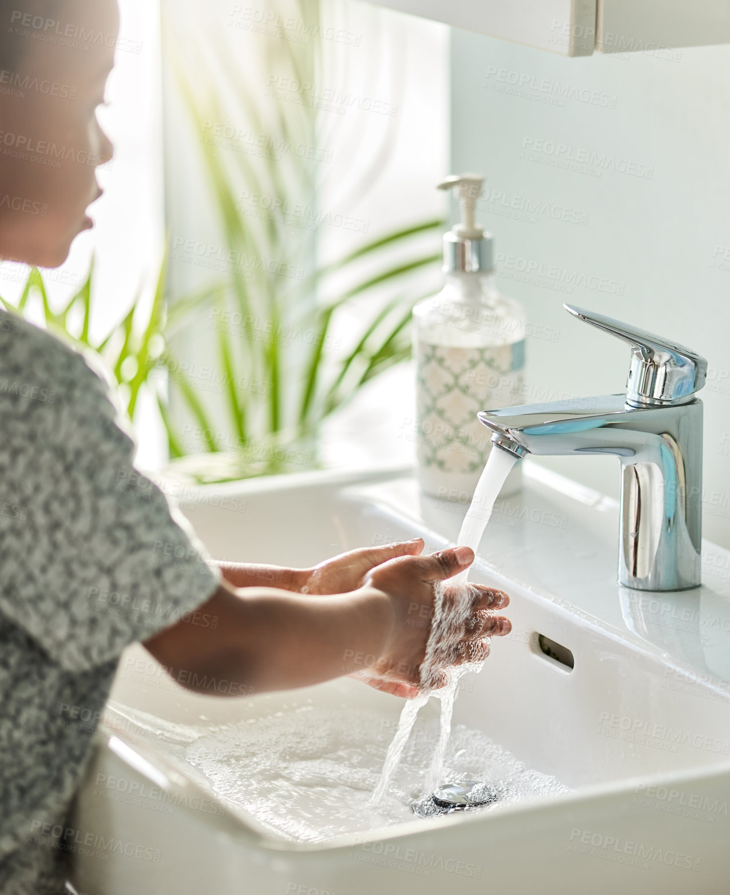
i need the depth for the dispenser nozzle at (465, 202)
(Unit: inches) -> 40.5
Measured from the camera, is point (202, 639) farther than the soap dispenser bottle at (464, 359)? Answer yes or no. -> no
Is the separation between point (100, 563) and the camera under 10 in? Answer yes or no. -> no
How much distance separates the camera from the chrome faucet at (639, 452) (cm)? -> 93.8
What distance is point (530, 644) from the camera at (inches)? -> 38.8
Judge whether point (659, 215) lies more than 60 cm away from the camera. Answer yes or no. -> yes
